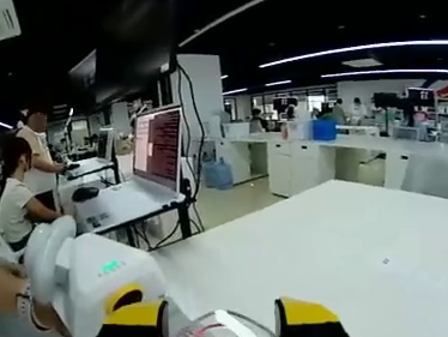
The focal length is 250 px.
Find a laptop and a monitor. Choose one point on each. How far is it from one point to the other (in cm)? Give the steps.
Laptop: pixel (132, 200), depth: about 66.8 cm
Monitor: pixel (158, 128), depth: about 69.9 cm
Difference in the image plane: about 21.6 cm
Depth difference = 69.9 - 66.8 = 3.1 cm
Straight-line distance = sqrt(difference in the image plane^2 + depth difference^2) = sqrt(21.6^2 + 3.1^2) = 21.8 cm
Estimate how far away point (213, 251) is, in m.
0.62
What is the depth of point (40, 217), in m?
1.20
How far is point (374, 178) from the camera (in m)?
3.20
